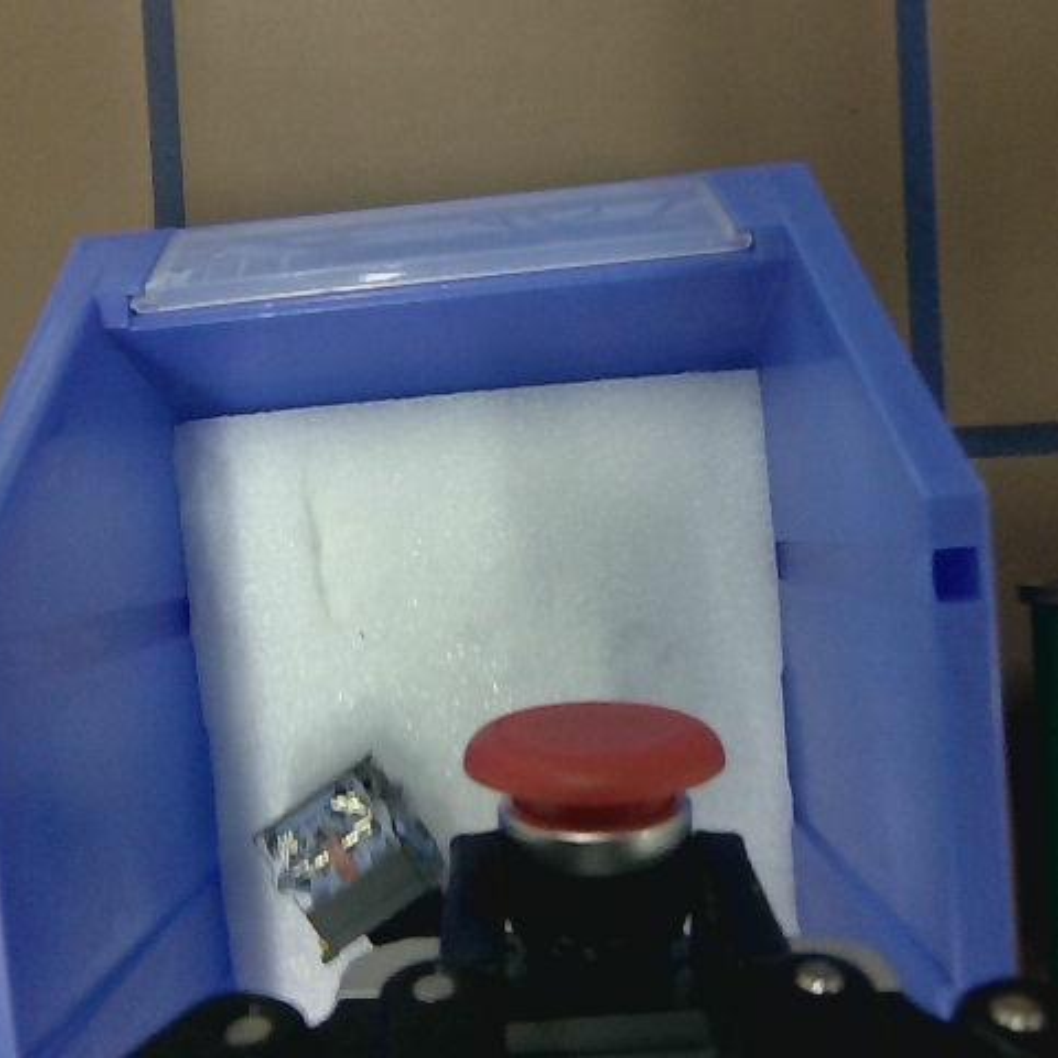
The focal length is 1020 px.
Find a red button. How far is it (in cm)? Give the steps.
Position in the image: (585, 765)
Endpoints: (466, 765), (724, 765)
Size in the image = 724 - 466 = 258 px
Physical size ≈ 4.0 cm
Distance = focal length · physical size / size in the image = 1020 · 4.0 / 258 = 15.8 cm
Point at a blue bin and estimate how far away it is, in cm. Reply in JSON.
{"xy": [51, 616], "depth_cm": 22.4}
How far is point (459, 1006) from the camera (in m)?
0.11
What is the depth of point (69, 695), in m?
0.23
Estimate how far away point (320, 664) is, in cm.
29.9
